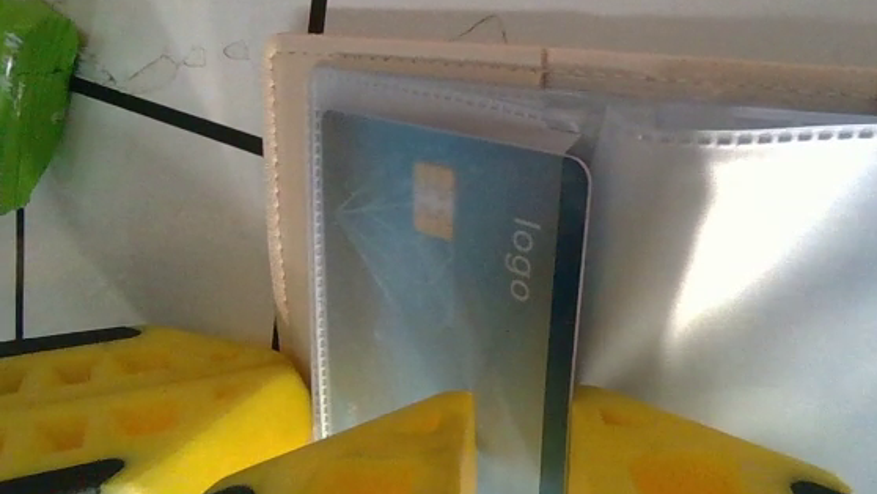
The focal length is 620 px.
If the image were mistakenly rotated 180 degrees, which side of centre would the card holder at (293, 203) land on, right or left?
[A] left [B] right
B
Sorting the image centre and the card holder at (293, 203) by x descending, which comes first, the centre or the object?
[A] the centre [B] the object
A
